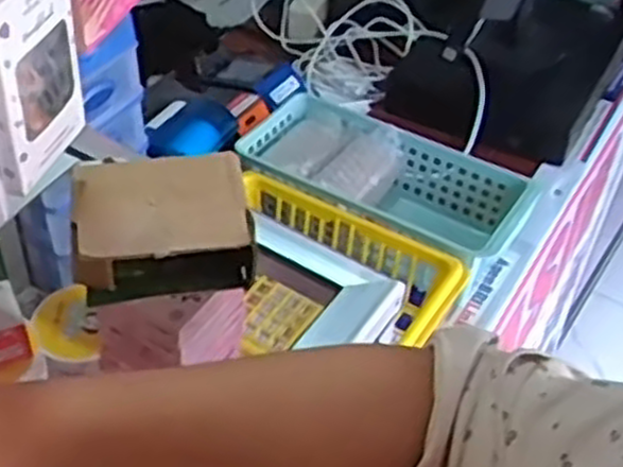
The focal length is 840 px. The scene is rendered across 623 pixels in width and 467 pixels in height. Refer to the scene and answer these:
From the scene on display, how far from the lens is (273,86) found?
3.328ft

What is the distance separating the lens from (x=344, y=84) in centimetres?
107.3

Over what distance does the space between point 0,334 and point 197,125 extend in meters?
0.36

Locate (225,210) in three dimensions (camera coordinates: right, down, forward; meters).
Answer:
(-0.049, -0.013, 0.483)

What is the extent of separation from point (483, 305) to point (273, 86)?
370 mm

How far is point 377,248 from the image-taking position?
2.736ft

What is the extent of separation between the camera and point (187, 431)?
36.6 centimetres

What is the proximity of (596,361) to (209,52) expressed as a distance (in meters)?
1.08

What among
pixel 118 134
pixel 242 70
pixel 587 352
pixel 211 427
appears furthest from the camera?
pixel 587 352

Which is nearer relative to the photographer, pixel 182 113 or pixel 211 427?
pixel 211 427

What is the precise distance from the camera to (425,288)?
0.84m

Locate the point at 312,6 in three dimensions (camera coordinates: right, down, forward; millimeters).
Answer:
(1, -313, 1162)

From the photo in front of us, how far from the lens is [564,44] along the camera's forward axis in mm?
1067

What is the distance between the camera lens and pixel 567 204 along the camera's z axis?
0.97m

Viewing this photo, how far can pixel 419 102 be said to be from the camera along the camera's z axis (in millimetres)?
1054

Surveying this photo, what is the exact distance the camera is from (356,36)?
1136 mm

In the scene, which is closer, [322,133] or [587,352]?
[322,133]

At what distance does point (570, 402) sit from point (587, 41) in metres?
0.83

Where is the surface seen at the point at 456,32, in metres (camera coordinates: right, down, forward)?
(0.174, -0.241, 1.011)

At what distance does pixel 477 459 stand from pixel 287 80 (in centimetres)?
70.5

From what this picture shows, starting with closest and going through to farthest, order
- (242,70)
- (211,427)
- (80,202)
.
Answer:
(211,427) < (80,202) < (242,70)

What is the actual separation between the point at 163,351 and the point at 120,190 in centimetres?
14.3

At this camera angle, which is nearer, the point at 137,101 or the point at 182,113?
the point at 137,101
